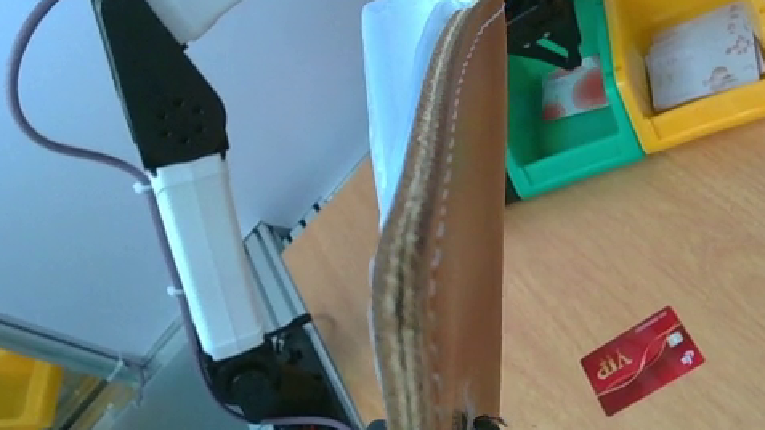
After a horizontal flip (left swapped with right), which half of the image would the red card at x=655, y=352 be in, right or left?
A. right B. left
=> B
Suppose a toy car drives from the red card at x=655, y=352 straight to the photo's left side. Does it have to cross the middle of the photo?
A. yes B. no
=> A
